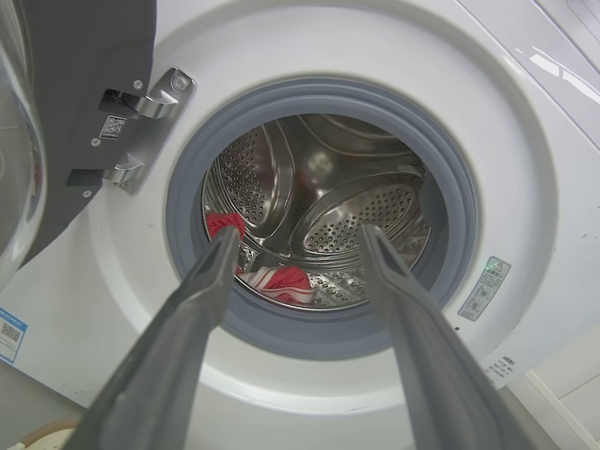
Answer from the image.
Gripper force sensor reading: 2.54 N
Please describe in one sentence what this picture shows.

A two-jawed gripper is positioned in front of an open front-loading washing machine with red and white fabric inside its metal drum.

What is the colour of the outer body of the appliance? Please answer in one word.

White

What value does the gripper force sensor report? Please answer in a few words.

2.54 N

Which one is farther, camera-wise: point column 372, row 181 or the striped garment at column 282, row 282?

point column 372, row 181

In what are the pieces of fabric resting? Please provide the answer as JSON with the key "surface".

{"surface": "metal washing machine drum"}

